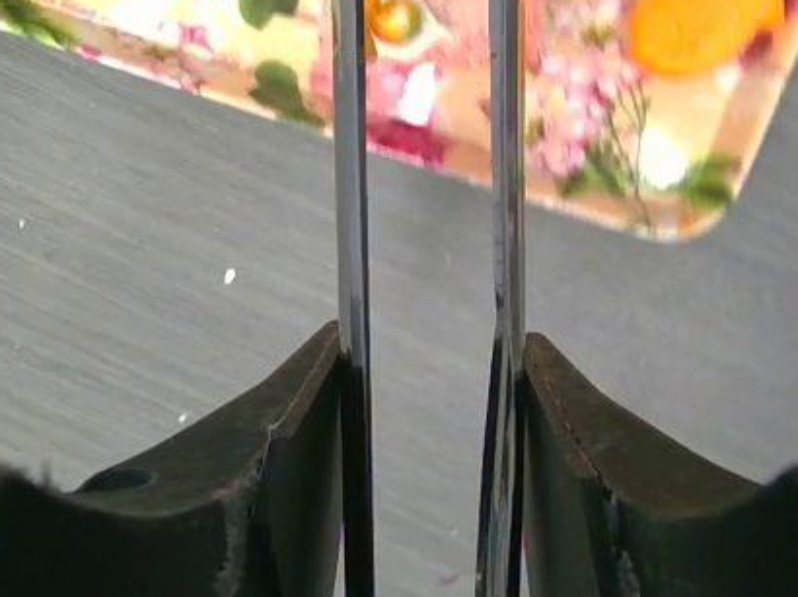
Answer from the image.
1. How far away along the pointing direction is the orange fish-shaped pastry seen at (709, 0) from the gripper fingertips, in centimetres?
12.6
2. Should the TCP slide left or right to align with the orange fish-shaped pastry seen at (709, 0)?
right
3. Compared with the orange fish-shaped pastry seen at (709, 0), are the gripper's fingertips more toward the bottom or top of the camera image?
bottom
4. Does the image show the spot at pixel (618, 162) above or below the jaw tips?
above
